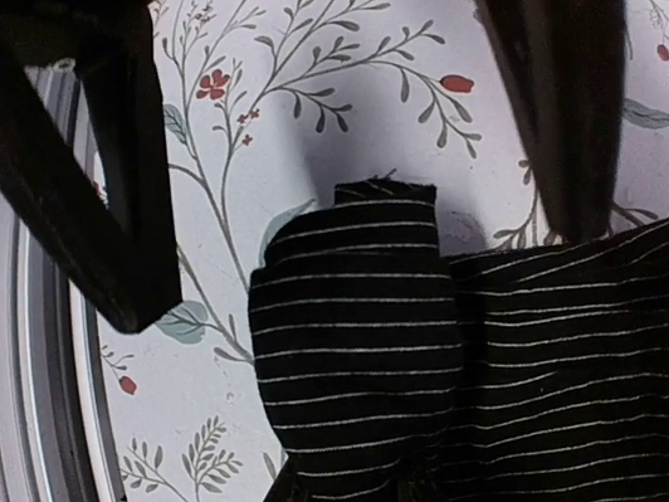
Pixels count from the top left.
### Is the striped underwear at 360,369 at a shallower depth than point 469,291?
yes

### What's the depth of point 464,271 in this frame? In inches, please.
Point 464,271 is at a depth of 4.2 in.

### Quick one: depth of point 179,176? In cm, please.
Point 179,176 has a depth from the camera of 15.4 cm.

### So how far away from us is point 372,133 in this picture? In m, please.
Looking through the camera, point 372,133 is about 0.136 m away.

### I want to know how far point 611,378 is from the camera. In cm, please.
The range from the camera to point 611,378 is 8.8 cm.

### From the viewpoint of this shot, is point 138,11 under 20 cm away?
yes

